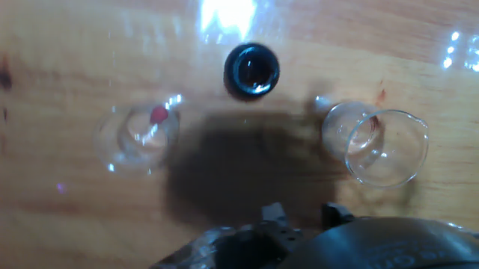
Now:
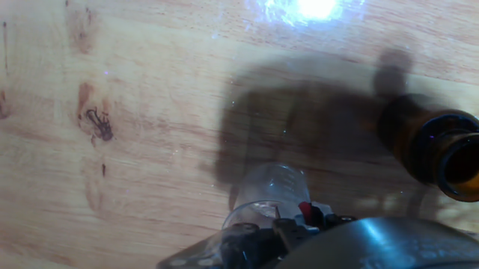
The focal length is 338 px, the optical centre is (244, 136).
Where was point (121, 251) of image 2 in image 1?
[23, 189]
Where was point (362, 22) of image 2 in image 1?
out of view
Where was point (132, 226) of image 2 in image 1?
[32, 165]
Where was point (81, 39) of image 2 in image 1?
out of view
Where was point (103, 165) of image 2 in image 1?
[5, 110]
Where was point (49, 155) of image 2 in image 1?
out of view
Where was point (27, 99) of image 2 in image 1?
out of view
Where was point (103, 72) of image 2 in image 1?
[4, 29]
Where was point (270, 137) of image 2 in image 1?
[146, 82]
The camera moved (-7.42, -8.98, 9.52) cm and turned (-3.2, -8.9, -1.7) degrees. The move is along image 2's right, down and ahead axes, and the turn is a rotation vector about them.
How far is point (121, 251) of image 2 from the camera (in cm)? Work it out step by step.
Same point in image 1: (23, 189)
Lens distortion: small
Without the rotation = (23, 189) rotated by (3.2, 8.9, 1.7) degrees = (92, 161)
Disparity in y = 161 − 251 = -90 px
Pixels from centre = 161 − 136 = 25 px
Depth = (focal length × move down − pixels from centre × move ahead) ÷ disparity = (338 × (-8.98) − 25 × 9.52) ÷ (-90) = (-3035.24 − 238) ÷ (-90) = -3273.24 ÷ (-90) = 36.4 cm
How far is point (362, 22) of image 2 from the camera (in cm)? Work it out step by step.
Same point in image 1: out of view, so can't triangulate
Depth by eye ≈ 27.7 cm
